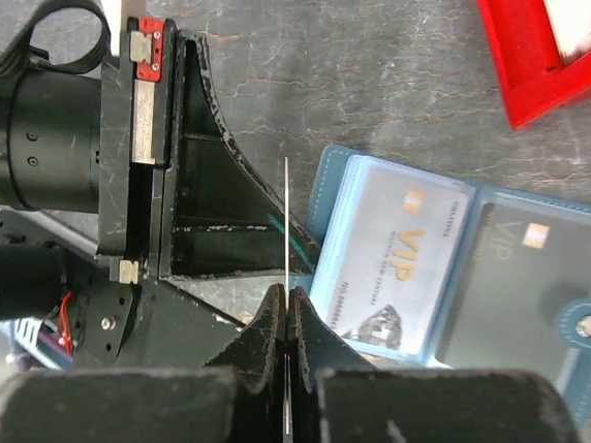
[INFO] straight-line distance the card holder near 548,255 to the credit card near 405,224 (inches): 2.8
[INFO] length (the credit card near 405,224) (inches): 3.8
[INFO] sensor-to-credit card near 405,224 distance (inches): 8.1
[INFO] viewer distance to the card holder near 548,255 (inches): 7.7
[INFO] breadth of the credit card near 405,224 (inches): 2.2
